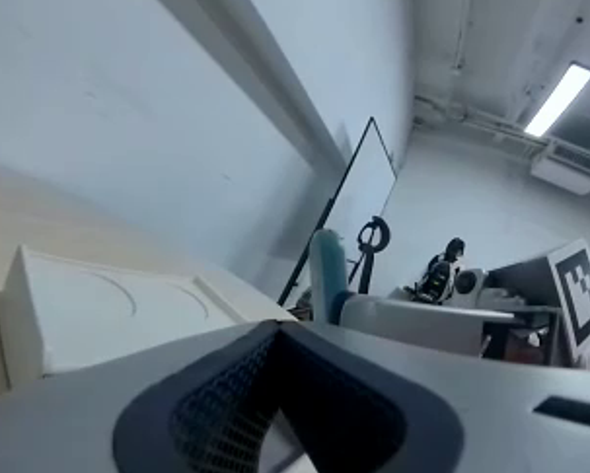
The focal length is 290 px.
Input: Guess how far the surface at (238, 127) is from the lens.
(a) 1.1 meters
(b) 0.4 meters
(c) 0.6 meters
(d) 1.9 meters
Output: (a) 1.1 meters
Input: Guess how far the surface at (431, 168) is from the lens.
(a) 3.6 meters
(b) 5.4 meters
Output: (a) 3.6 meters
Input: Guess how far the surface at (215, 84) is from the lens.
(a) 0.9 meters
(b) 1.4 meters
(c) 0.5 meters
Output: (a) 0.9 meters
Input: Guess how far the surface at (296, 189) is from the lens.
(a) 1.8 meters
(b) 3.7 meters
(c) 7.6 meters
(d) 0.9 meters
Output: (a) 1.8 meters
